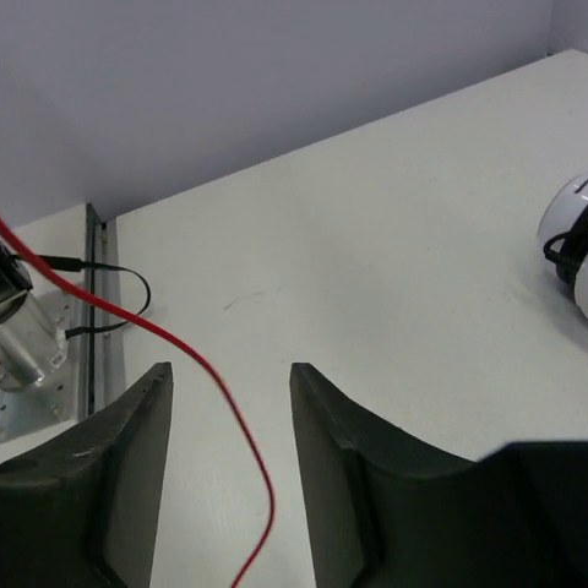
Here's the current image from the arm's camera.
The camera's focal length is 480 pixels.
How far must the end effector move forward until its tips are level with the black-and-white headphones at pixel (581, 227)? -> ~178 millimeters.
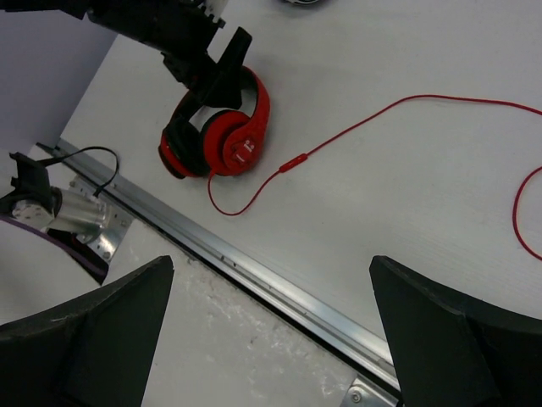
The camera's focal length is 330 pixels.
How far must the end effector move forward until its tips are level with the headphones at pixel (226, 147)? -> ~249 millimeters.
